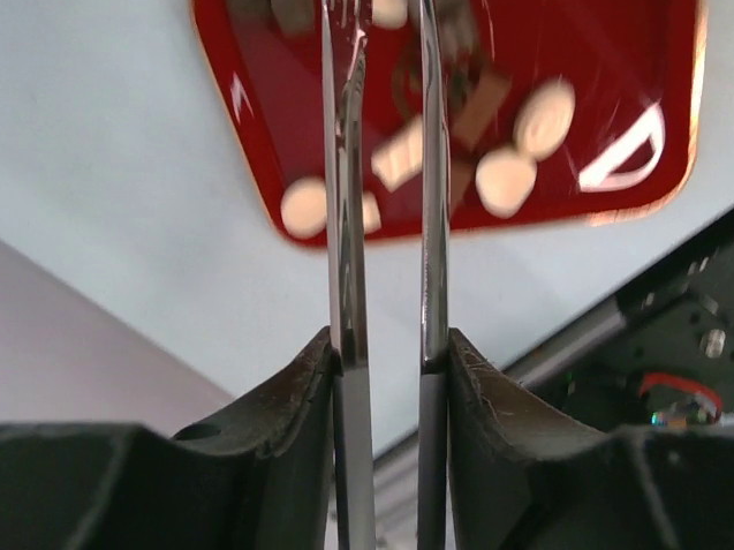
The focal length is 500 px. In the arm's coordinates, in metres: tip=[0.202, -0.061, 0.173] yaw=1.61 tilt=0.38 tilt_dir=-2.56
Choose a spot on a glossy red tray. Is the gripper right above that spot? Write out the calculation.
Glossy red tray: at (611, 66)
Going straight down, the gripper lands at: (391, 333)
Error right in the image ≈ 0.078 m
Error up in the image ≈ 0.051 m
Image right, in the arm's axes = (cos(yaw), sin(yaw)) = (cos(1.61), sin(1.61)) = (-0.039, 0.999)
Image up, in the arm's axes = (-sin(yaw), cos(yaw)) = (-0.999, -0.039)
Move = error right · image right + error up · image up = 0.078 · (-0.039, 0.999) + 0.051 · (-0.999, -0.039) = (-0.054, 0.076) m
New position = tip + move = (0.202, -0.061) + (-0.054, 0.076) = (0.148, 0.015) m
Distance to move = √((-0.054)² + 0.076²) = 0.093 m
Lined up (within 0.02 m)? 0.093 ≥ 0.02, so no
